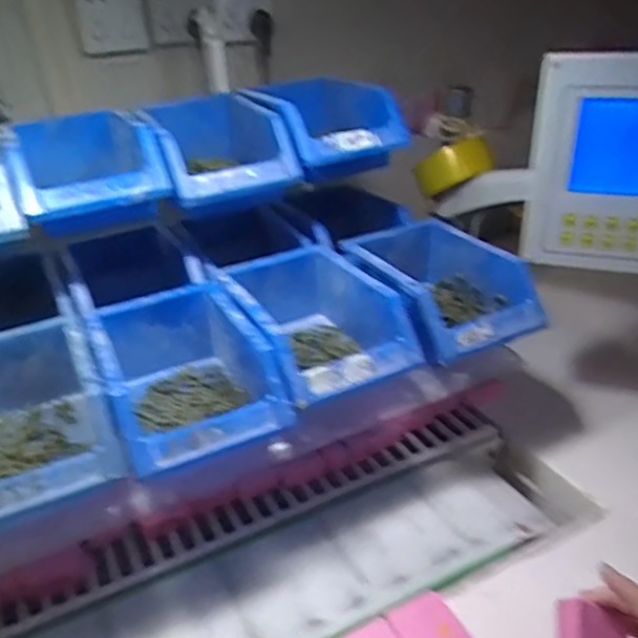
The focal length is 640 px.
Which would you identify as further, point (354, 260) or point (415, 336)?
point (354, 260)

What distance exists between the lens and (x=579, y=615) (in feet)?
1.33

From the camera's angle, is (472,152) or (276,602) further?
(472,152)

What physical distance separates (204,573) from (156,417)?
133 mm

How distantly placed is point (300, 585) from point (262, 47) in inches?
30.96

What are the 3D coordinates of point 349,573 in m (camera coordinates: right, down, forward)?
(0.025, 0.204, 0.510)

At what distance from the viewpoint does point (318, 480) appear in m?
0.61

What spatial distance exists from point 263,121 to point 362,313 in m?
0.22

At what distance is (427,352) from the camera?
21.67 inches

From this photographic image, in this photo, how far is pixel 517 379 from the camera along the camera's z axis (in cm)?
69.3

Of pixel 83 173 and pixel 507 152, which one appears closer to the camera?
pixel 83 173

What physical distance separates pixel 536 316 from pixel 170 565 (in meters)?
0.39

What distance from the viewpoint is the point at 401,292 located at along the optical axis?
563mm

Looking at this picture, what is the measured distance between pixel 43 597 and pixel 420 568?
0.30 metres

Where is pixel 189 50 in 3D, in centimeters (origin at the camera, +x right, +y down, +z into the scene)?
(-19.1, -39.6, 93.9)

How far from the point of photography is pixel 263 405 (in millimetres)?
480

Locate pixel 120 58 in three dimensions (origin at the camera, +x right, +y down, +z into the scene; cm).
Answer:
(-28.3, -37.1, 90.4)

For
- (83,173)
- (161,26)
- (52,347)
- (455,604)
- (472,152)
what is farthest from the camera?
(161,26)

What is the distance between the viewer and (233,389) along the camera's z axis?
1.823 ft

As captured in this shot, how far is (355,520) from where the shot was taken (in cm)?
55.9

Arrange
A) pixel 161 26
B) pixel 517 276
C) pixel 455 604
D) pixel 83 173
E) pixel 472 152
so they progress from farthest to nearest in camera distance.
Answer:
pixel 161 26 → pixel 472 152 → pixel 83 173 → pixel 517 276 → pixel 455 604

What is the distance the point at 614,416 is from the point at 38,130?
26.00 inches

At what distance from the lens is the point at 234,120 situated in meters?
0.70
